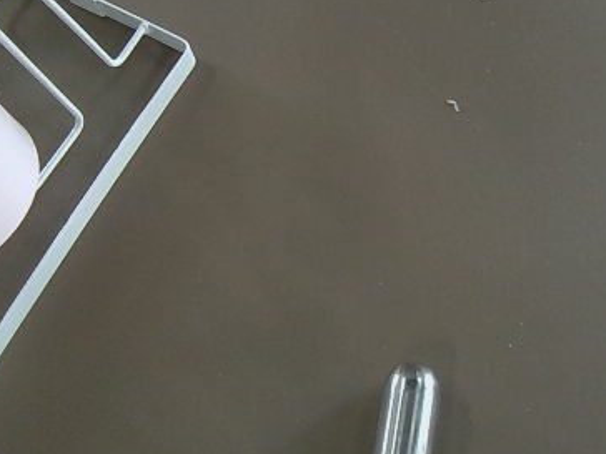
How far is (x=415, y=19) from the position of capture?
1.258 ft

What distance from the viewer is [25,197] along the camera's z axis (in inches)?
10.93

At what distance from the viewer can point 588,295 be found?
1.106ft

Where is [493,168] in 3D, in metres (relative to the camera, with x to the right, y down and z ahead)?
(0.090, -0.027, 0.358)

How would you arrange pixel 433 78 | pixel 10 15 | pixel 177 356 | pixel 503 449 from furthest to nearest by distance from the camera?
pixel 10 15 → pixel 433 78 → pixel 177 356 → pixel 503 449

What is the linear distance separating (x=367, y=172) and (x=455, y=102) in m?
0.056

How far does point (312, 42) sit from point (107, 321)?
16.3cm

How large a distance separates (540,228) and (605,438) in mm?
94

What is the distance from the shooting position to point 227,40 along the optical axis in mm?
388

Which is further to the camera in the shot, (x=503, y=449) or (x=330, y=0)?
(x=330, y=0)

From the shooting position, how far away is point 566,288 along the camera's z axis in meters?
0.339

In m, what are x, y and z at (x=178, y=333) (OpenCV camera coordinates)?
(-0.053, 0.046, 0.348)

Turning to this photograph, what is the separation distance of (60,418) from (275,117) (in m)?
0.162

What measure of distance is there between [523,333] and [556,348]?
1.6 cm

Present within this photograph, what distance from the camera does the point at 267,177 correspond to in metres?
0.365

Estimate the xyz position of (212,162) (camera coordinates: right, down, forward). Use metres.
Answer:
(-0.042, -0.031, 0.370)

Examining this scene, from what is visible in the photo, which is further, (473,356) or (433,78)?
(433,78)

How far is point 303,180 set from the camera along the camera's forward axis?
1.193 ft

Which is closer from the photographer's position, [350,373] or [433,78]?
[350,373]

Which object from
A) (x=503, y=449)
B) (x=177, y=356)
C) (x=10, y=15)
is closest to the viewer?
(x=503, y=449)

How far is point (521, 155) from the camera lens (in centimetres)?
35.8

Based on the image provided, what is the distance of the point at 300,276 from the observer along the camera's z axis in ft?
1.151

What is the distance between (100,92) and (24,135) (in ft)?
0.336
